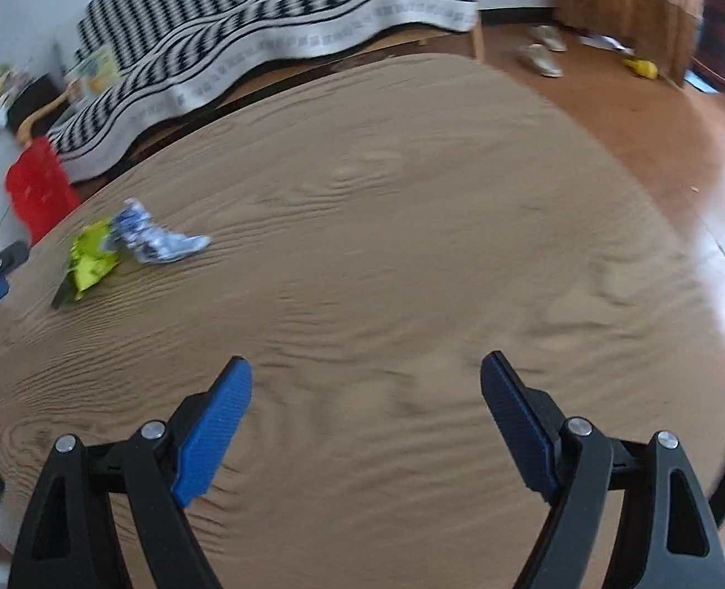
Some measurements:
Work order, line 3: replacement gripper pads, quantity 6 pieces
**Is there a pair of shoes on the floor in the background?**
Yes, there is.

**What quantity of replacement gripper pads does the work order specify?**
6 pieces

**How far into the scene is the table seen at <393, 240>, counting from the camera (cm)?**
20.9 centimeters

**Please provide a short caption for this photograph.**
Robot gripper above a wooden table

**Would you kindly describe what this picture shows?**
A black gripper with blue pads is held over a wood-grain table with crumpled items near its left edge, while a seat with a black-and-white patterned cover stands behind it.

